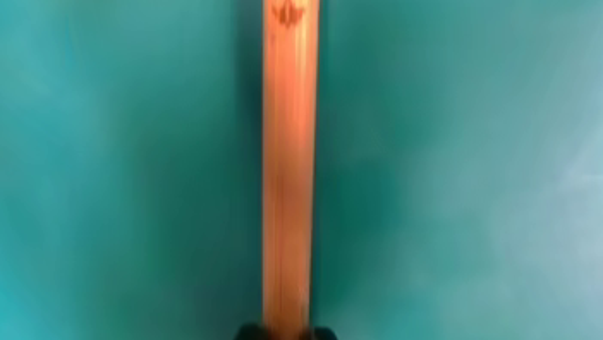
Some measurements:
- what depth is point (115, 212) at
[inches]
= 4.0
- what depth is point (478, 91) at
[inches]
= 3.4
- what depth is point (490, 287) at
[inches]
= 3.9
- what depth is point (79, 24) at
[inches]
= 3.6
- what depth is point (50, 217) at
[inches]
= 4.2
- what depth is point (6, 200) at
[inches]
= 4.2
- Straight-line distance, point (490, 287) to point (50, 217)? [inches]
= 3.2
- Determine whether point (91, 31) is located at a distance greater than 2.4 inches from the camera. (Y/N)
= Y.
